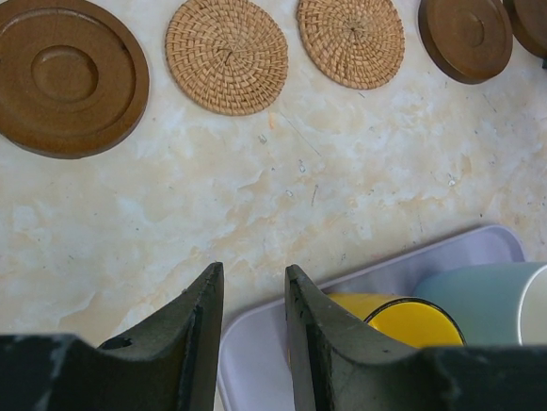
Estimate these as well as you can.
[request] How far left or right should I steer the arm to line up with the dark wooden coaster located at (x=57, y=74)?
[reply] Probably 131 mm to the left.
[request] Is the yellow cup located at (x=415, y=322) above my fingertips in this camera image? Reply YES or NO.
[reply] NO.
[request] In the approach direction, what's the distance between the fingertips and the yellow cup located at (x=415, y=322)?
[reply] The yellow cup located at (x=415, y=322): 19 mm.
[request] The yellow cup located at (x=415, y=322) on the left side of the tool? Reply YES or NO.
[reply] NO.
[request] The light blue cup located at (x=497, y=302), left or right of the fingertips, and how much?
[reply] Probably 152 mm to the right.
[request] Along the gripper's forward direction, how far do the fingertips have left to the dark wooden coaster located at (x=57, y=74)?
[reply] Around 149 mm forward.
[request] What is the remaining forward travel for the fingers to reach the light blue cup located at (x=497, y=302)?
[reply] Roughly 31 mm ahead of the tips.
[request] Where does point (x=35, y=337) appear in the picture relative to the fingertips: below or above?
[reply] Point (x=35, y=337) appears below the fingertips in the picture.
